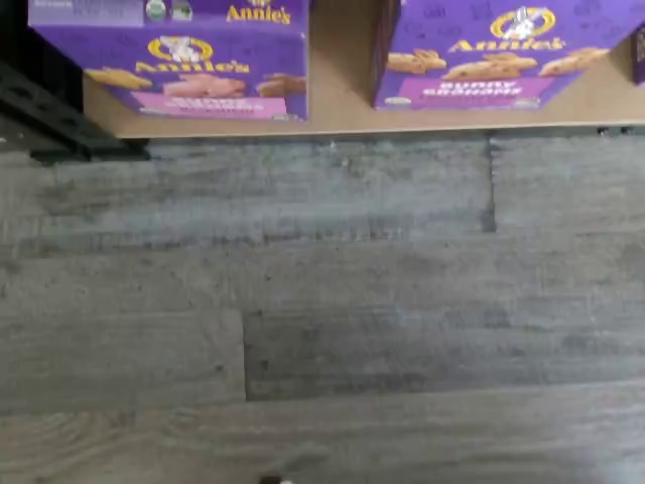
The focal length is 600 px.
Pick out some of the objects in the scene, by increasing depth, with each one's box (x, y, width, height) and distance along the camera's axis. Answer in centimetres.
purple cracker box: [29, 0, 280, 120], 34.5 cm
purple cracker box: [374, 0, 271, 110], 37.7 cm
shelf with black frame: [0, 0, 147, 163], 38.7 cm

